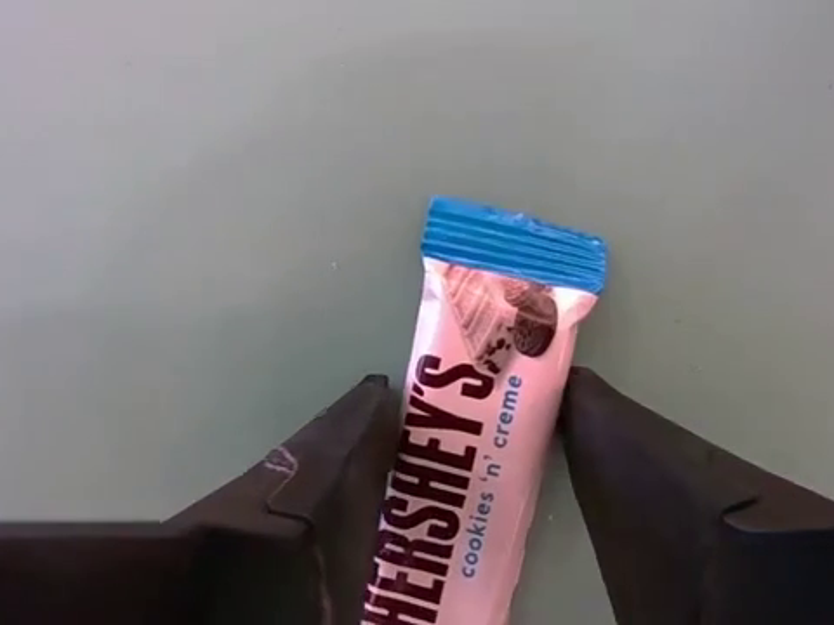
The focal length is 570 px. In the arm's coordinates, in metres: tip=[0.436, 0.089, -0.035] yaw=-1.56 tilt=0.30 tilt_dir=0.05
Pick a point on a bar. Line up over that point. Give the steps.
Bar: pixel (480, 441)
Where the gripper would land: (490, 408)
Error right in the image ≈ -0.003 m
Error up in the image ≈ -0.001 m
Image right, in the arm's axes = (cos(yaw), sin(yaw)) = (cos(-1.56), sin(-1.56)) = (0.011, -1.000)
Image up, in the arm's axes = (-sin(yaw), cos(yaw)) = (1.000, 0.011)
Move = error right × image right + error up × image up = -0.003 × (0.011, -1.000) + (-0.001) × (1.000, 0.011) = (-0.001, 0.003) m
Goal = tip + move = (0.436, 0.089) + (-0.001, 0.003) = (0.435, 0.092) m
Length of the move = √((-0.001)² + 0.003²) = 0.003 m
Lined up already (within 0.02 m)? 0.003 < 0.02, so yes
